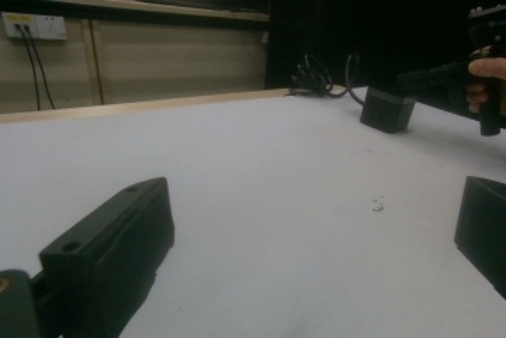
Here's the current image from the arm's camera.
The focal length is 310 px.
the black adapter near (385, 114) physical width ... 2.8 inches
